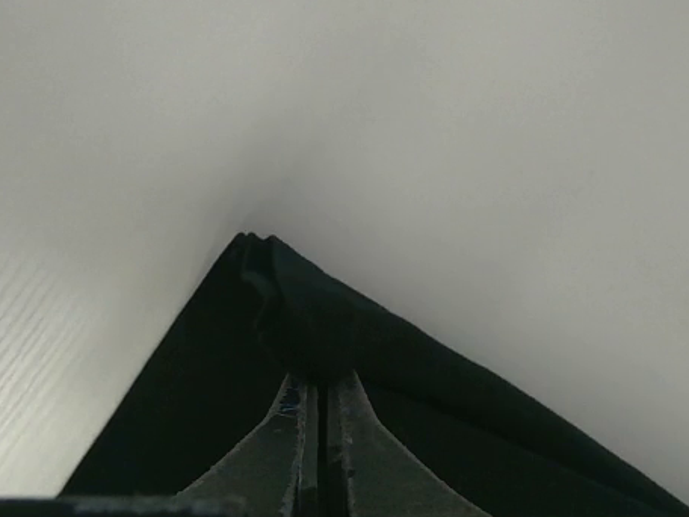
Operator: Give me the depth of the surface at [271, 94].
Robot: 261 mm
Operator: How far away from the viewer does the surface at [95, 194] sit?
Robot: 234 mm
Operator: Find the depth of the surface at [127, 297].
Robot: 235 mm
